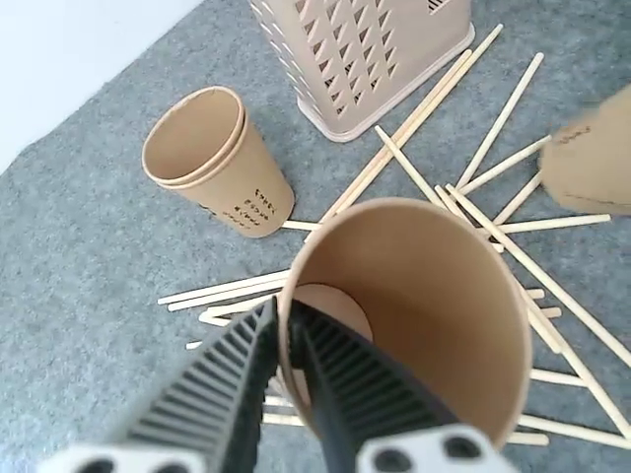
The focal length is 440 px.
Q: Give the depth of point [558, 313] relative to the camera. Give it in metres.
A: 0.260 m
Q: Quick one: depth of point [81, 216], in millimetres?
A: 411 mm
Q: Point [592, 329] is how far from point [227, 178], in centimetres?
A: 22.6 cm
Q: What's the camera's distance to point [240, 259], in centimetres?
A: 34.2 cm
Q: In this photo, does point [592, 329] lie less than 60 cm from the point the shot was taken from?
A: yep
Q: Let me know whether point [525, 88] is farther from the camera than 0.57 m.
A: nope
